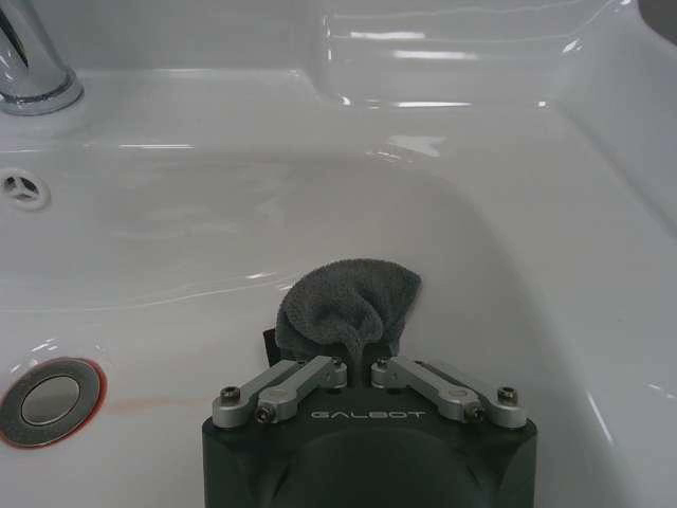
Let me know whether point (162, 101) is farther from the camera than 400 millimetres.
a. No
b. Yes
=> a.
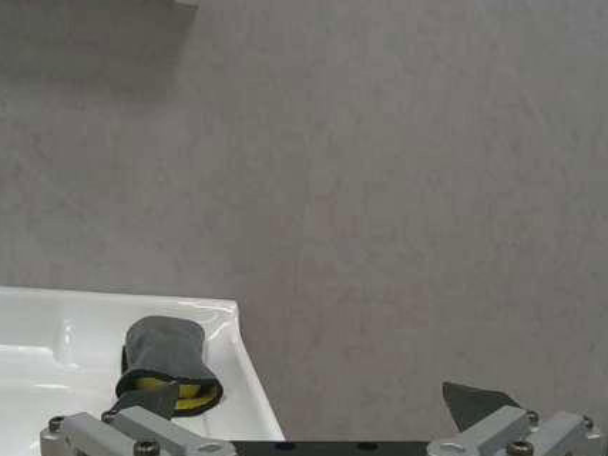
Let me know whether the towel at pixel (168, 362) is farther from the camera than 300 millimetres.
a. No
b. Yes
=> b.
